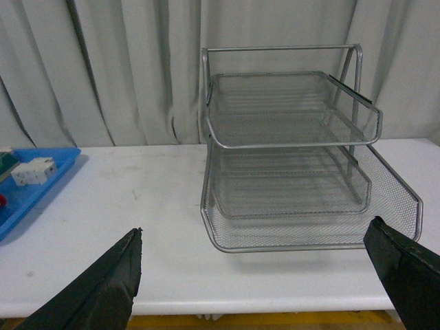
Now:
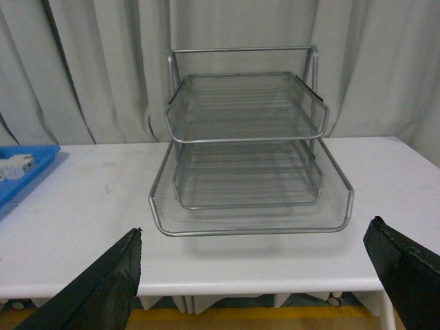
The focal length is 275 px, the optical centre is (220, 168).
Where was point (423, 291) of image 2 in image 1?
on the gripper
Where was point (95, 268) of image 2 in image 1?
on the gripper
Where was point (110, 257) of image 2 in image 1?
on the gripper
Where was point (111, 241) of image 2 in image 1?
hidden
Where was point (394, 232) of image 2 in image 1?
on the gripper
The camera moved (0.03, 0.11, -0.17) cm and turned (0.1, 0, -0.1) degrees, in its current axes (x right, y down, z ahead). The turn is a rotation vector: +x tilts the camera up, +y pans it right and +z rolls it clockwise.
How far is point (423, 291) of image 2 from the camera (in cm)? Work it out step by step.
Same point in image 1: it moves with the camera, so can't triangulate
Depth by eye ≈ 7.5 cm
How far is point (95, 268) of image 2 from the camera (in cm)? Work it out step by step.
Same point in image 1: it moves with the camera, so can't triangulate
Depth by eye ≈ 7.7 cm
